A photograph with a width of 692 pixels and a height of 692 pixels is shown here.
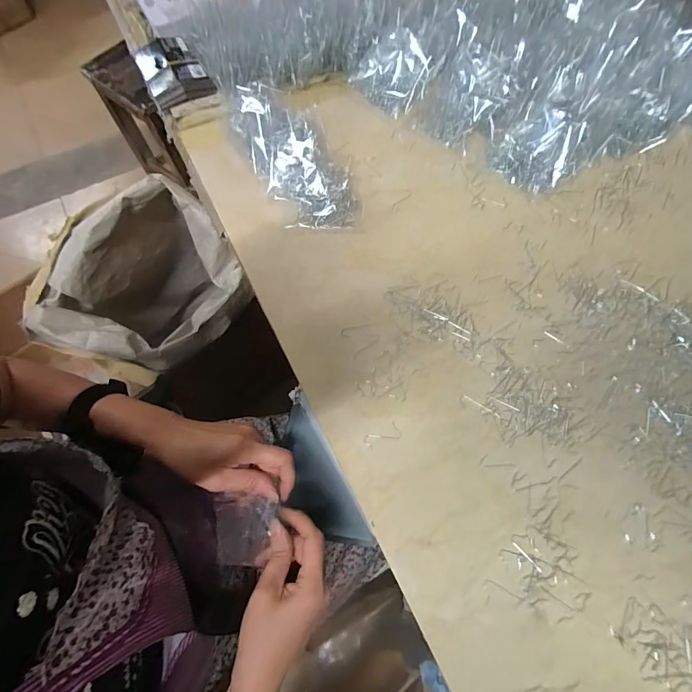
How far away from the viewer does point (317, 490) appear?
40.3 centimetres

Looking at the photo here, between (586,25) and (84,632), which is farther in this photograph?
(586,25)

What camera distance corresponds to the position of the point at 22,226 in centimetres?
126.6

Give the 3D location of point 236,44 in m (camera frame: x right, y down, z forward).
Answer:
(-0.142, -0.392, 0.497)

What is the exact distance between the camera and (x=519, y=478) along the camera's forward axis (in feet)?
1.141

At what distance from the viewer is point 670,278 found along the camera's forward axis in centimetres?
42.0

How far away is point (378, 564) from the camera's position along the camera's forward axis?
57.6 centimetres

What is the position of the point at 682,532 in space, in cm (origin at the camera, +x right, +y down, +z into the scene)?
(29.3, 16.2, 33.3)

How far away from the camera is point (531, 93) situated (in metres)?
0.470

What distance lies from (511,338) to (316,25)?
1.540 feet

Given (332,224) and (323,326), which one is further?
(332,224)

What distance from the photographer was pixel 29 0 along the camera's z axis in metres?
1.617

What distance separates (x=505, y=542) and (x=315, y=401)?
20.9 centimetres

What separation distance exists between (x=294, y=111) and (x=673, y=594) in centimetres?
62.5

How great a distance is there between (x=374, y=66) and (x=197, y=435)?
509 mm

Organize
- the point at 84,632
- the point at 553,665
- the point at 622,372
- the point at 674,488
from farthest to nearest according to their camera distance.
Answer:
the point at 622,372
the point at 674,488
the point at 553,665
the point at 84,632

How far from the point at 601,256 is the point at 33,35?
2311 millimetres

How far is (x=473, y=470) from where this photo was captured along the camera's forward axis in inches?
13.81

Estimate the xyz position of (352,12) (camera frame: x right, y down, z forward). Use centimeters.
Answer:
(0.8, -42.7, 49.0)

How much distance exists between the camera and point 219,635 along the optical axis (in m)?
0.377

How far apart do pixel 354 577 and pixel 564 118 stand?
0.639 metres

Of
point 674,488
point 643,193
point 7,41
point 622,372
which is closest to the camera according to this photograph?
point 674,488

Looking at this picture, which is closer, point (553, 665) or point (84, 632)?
point (84, 632)
